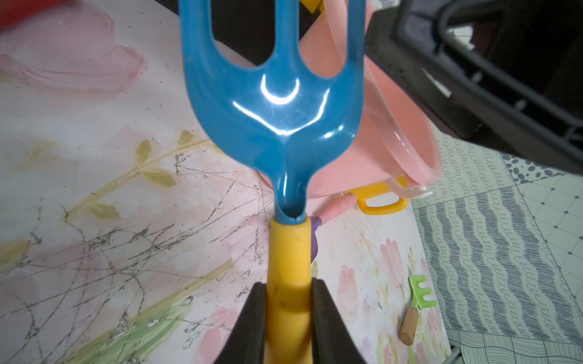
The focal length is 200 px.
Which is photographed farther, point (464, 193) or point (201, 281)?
point (464, 193)

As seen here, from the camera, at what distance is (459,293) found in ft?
2.05

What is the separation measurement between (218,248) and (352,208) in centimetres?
30.0

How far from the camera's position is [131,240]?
172 millimetres

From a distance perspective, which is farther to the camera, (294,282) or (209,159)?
(209,159)

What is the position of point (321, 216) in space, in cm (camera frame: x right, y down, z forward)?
(5.5, 5.9, 33.3)

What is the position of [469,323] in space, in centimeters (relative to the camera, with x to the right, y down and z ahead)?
(52.9, 39.8, 59.4)

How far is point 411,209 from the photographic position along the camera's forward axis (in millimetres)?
693

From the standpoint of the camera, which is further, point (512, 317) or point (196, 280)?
point (512, 317)

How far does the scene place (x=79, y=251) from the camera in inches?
5.90

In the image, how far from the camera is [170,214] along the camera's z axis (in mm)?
198

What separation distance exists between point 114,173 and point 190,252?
3.68 inches

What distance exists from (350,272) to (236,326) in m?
0.34

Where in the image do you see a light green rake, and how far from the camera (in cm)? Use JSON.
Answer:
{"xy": [421, 293], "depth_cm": 50.0}

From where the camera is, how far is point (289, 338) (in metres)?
0.08

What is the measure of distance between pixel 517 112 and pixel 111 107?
274mm

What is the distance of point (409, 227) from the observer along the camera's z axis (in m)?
0.62

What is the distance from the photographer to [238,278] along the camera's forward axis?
8.77 inches
